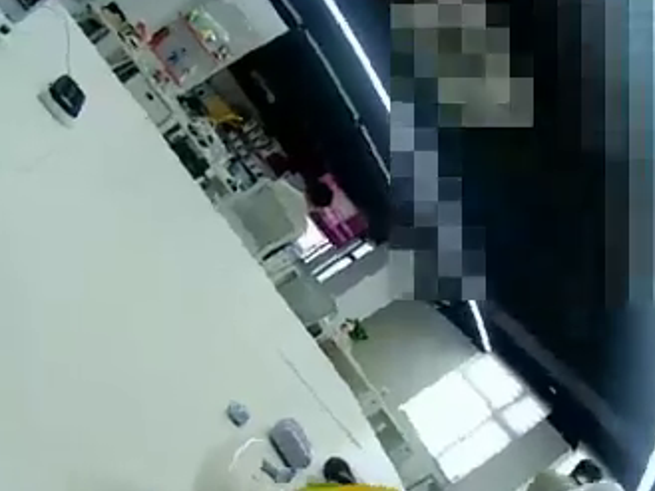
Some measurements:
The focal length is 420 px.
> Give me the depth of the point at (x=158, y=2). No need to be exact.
Depth: 162 inches.
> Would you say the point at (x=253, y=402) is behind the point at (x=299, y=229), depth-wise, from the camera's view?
No
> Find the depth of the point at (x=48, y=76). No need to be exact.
Roughly 15 inches.
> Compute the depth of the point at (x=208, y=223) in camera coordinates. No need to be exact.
Somewhere near 32 inches.
